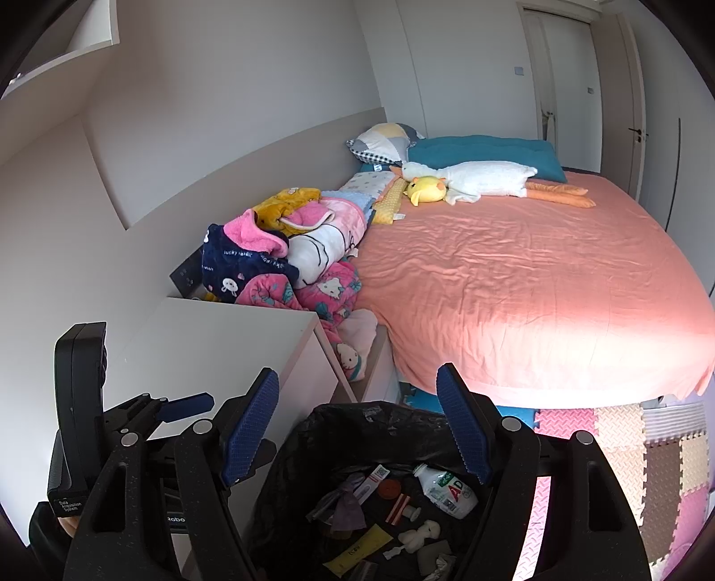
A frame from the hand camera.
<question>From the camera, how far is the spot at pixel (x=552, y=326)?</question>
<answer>0.634 metres</answer>
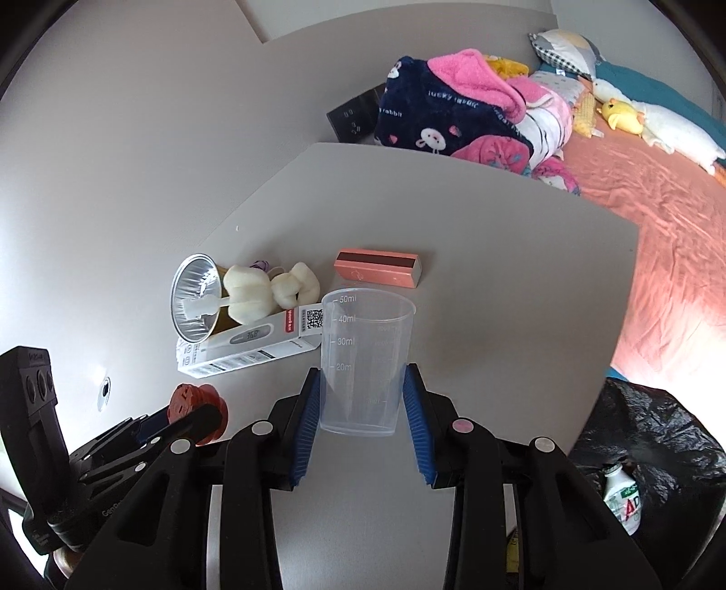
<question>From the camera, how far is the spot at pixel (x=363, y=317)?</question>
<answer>0.106 metres</answer>
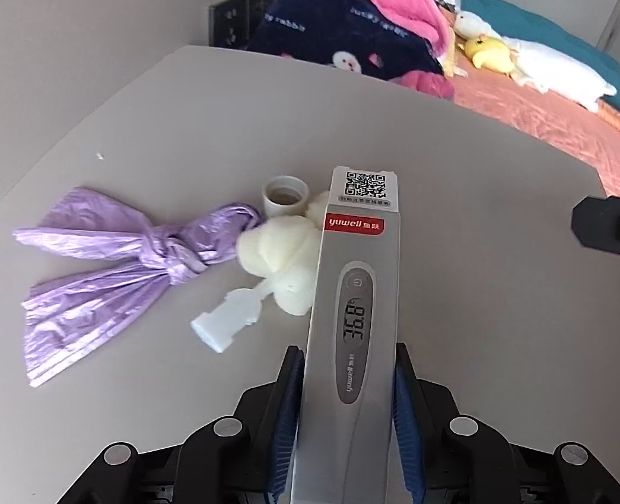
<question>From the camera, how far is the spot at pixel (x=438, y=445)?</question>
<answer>0.067 metres</answer>
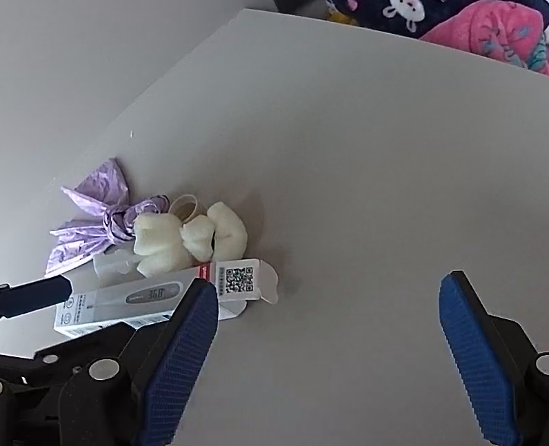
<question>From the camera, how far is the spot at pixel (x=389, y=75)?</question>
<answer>0.307 metres</answer>
